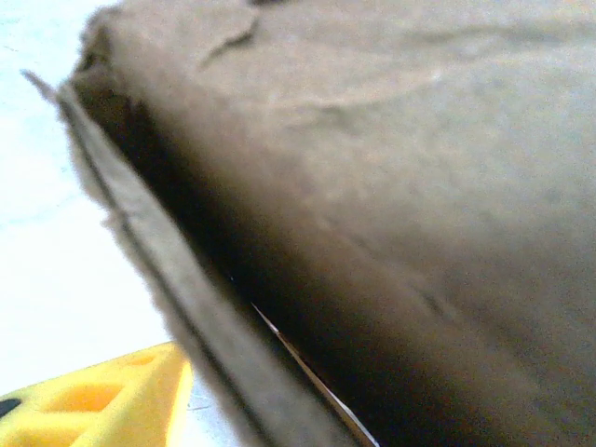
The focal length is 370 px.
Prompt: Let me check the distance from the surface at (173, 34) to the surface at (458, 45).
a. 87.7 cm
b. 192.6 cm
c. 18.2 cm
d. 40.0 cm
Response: c. 18.2 cm

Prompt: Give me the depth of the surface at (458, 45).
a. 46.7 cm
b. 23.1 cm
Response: b. 23.1 cm

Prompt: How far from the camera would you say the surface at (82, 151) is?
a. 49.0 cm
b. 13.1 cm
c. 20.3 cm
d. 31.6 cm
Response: c. 20.3 cm

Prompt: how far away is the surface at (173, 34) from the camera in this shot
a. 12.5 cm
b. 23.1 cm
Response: b. 23.1 cm

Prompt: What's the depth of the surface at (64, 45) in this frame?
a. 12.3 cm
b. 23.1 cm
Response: b. 23.1 cm

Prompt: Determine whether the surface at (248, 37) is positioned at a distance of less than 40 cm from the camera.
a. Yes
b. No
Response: a. Yes

